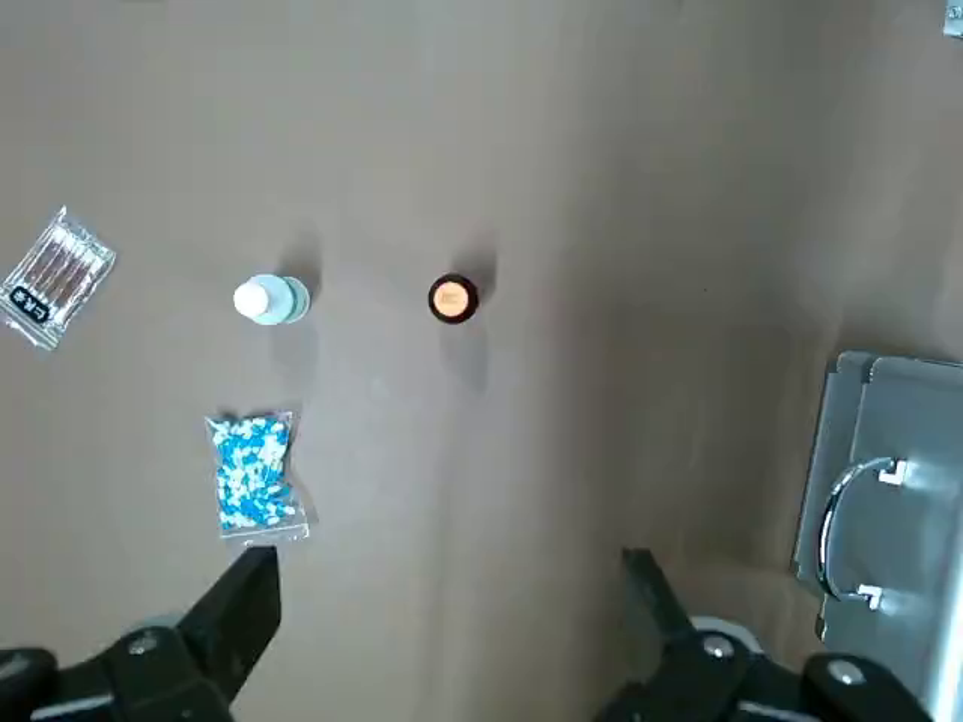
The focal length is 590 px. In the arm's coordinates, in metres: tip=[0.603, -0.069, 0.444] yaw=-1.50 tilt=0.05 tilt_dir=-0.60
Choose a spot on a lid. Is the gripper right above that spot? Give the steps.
Lid: at (887, 498)
Spot straight below the gripper: (470, 380)
Offset right in the picture ≈ 0.309 m
Offset up in the picture ≈ -0.071 m
Picture right, in the arm's axes = (cos(yaw), sin(yaw)) = (cos(-1.50), sin(-1.50)) = (0.071, -0.997)
Picture up, in the arm's axes = (-sin(yaw), cos(yaw)) = (0.997, 0.071)
Move = offset right * picture right + offset up * picture up = 0.309 * (0.071, -0.997) + (-0.071) * (0.997, 0.071) = (-0.049, -0.313) m
Target = tip + move = (0.603, -0.069) + (-0.049, -0.313) = (0.554, -0.382) m
Distance to move = sqrt((-0.049)^2 + (-0.313)^2) = 0.317 m
Lined up (within 0.02 m)? 0.317 >= 0.02, so no
